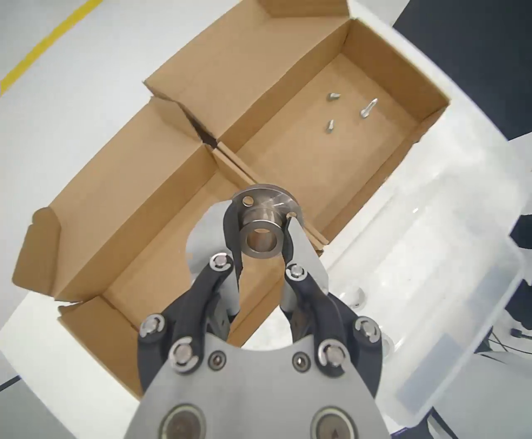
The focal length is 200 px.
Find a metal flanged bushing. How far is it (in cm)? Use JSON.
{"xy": [264, 208], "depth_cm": 12.2}
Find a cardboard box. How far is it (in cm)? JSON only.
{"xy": [255, 78], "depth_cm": 30.6}
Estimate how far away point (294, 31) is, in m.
0.338
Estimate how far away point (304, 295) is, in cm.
8.2
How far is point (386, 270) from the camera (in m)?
0.337
